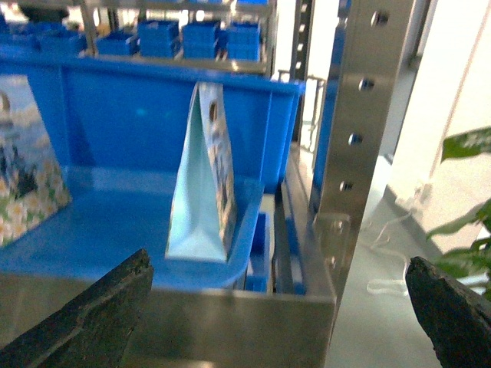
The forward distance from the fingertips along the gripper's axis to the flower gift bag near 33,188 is 8.5 inches.
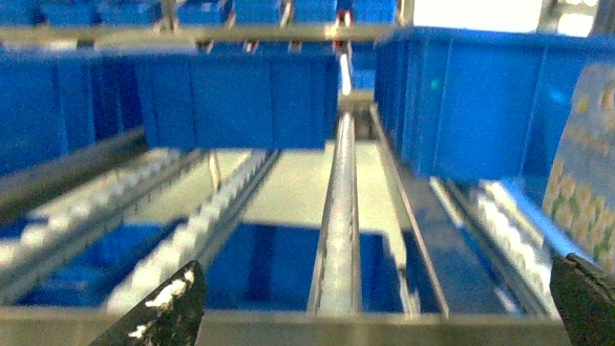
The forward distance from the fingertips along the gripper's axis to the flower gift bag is 7.3 inches.
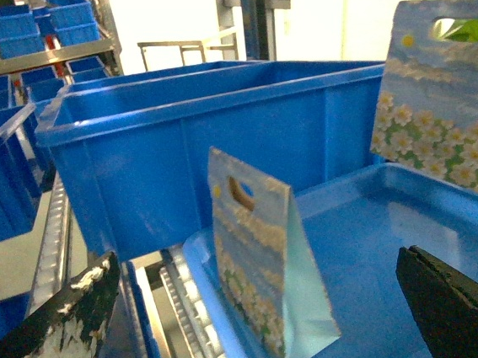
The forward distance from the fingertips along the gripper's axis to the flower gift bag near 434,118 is 9.1 inches.
